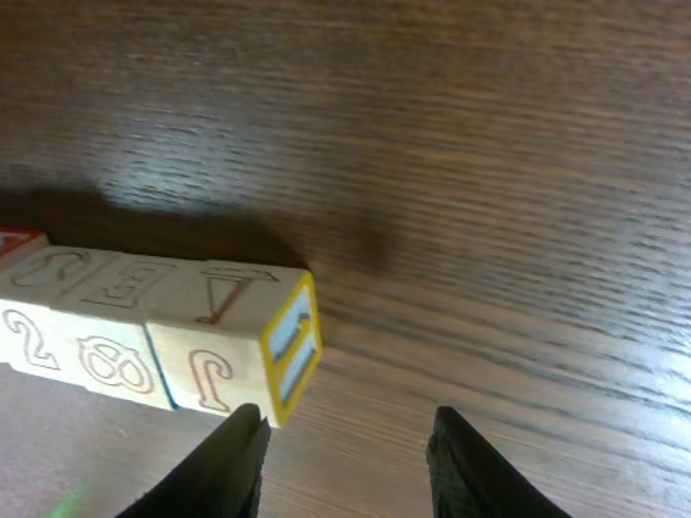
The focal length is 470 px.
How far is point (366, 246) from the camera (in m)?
0.115
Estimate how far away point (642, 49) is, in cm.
7.9
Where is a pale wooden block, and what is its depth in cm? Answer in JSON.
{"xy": [13, 300], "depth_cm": 12.3}
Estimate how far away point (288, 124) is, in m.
0.106
